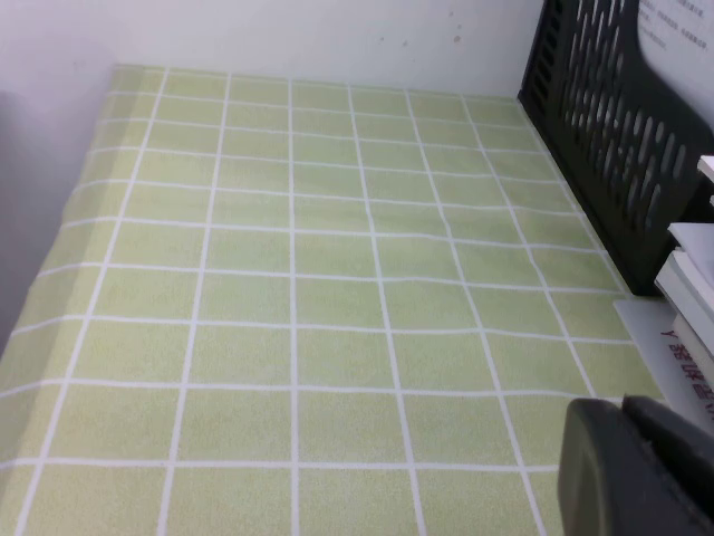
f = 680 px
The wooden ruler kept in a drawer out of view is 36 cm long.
Question: Relative to the surface at (475, 515), how far back does the surface at (334, 155) sit, in centimetres? Answer in JSON.
Answer: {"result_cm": 21.1}

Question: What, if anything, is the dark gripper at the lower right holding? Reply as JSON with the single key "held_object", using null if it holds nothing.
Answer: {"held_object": null}

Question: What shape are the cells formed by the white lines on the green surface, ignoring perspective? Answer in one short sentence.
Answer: The cells are square.

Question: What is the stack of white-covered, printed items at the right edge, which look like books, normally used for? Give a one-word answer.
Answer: Reading

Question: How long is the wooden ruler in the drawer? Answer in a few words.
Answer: 36 cm long

